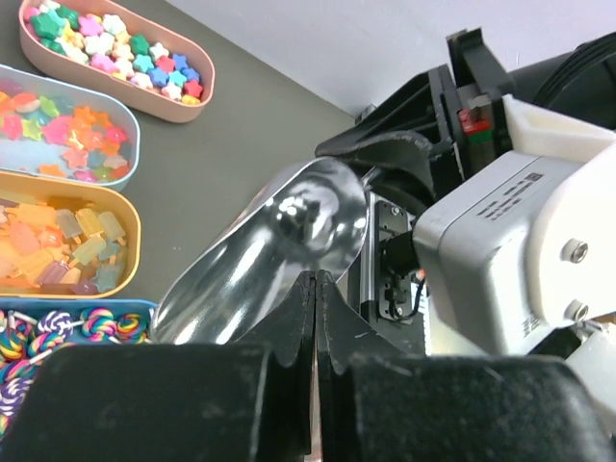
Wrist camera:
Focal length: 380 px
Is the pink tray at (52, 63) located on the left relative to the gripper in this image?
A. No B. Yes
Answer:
B. Yes
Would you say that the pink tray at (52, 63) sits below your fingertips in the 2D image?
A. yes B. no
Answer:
B. no
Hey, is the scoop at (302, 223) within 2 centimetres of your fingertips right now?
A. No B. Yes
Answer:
A. No
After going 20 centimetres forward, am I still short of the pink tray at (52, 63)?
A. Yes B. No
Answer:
A. Yes
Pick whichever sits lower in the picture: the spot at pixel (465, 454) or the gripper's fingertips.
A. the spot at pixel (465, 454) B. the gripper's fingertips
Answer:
A. the spot at pixel (465, 454)
